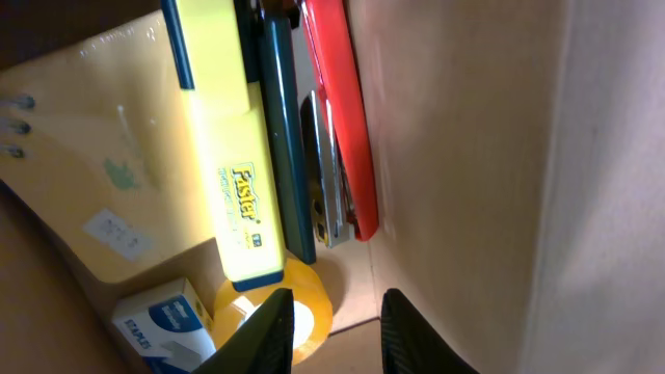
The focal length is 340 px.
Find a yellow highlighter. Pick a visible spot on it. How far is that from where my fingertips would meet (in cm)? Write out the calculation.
Where the fingertips would meet: pixel (331, 307), depth ~ 9.5 cm
Yellow highlighter: pixel (218, 76), depth ~ 9.9 cm
Forward = object depth - fingertip depth = 9.9 - 9.5 = 0.4 cm
Right of the fingertips ~ -3.4 cm
Down from the fingertips ~ -6.7 cm
Total distance = sqrt(forward**2 + right**2 + down**2) = sqrt(0.4**2 + (-3.4)**2 + (-6.7)**2) = 7.5 cm
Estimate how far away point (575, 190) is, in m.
0.06
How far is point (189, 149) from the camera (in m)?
0.12
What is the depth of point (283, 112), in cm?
11.2
